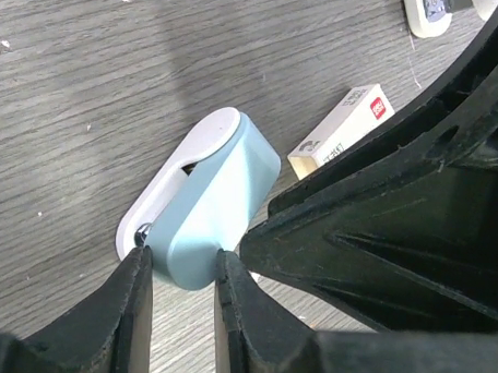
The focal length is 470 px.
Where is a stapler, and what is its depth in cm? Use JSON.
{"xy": [192, 212], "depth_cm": 14.3}
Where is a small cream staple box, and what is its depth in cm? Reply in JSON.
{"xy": [363, 109], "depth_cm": 20.8}
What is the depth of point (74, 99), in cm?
15.4
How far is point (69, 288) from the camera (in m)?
0.159
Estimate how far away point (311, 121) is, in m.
0.213
